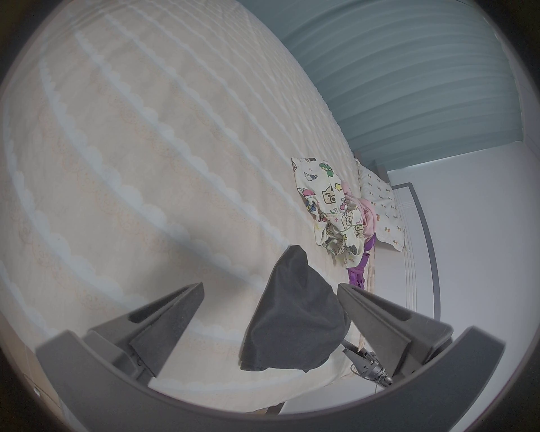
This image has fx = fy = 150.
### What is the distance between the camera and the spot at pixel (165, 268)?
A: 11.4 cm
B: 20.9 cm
A

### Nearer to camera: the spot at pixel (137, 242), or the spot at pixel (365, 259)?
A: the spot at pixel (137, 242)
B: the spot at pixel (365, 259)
A

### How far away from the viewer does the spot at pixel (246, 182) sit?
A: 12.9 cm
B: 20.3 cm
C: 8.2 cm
B

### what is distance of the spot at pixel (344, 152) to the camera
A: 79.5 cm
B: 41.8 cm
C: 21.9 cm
A

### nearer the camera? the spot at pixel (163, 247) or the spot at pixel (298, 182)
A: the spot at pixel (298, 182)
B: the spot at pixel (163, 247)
B

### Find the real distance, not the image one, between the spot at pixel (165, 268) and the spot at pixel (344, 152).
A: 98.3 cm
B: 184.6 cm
A

